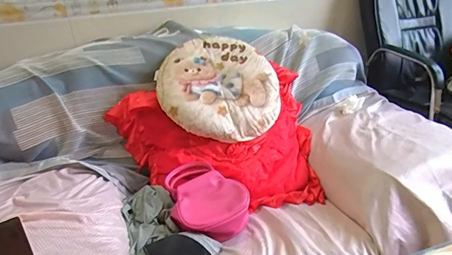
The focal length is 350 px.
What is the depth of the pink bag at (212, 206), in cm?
94.9
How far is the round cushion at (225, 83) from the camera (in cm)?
109.9
